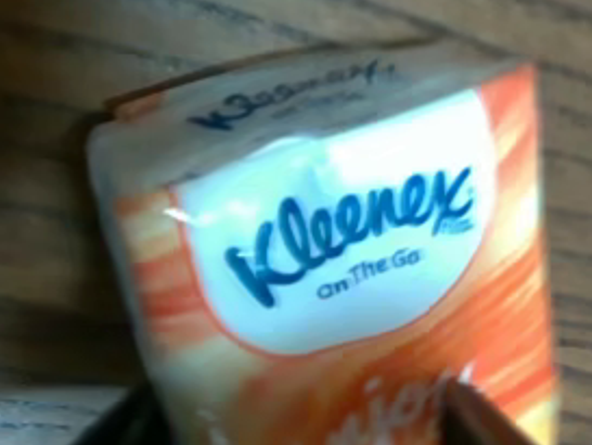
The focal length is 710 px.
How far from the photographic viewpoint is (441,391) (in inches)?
3.80

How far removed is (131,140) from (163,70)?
0.039 ft

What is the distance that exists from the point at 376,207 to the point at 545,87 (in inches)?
1.90

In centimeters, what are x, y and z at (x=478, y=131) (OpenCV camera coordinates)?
(2.3, -1.2, 8.8)

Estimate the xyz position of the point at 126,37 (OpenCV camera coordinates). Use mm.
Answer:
(-22, -24, 89)

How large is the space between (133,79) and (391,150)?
35 millimetres

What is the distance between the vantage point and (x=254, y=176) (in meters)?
0.078

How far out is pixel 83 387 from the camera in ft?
0.344

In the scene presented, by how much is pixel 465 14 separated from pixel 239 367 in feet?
0.202

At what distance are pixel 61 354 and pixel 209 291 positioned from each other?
33mm

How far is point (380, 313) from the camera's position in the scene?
89mm

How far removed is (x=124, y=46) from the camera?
0.293ft

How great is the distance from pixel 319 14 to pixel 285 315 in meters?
0.042

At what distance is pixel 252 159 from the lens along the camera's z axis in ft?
0.258

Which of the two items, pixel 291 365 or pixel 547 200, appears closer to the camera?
pixel 291 365

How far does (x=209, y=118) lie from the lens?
0.285 ft

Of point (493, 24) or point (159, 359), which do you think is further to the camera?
point (493, 24)

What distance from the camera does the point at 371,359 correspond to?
0.090 meters

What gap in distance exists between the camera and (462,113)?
8.6cm

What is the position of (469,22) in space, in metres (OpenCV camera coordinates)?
(0.027, -0.031, 0.105)
